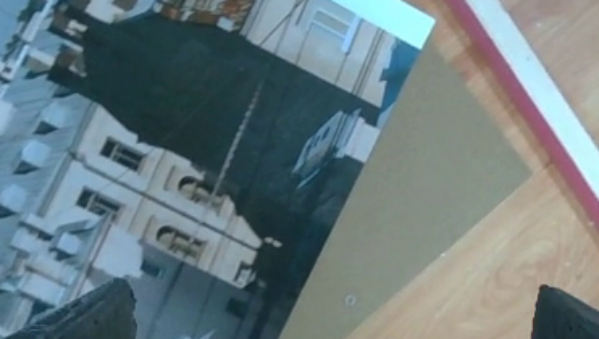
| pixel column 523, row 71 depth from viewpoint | 0.337 meters |
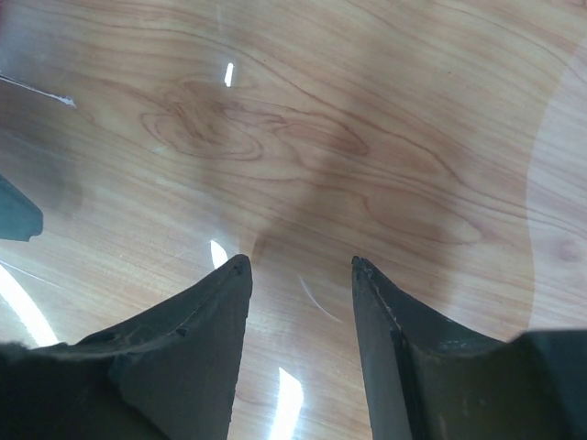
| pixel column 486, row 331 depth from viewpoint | 0.151 meters |
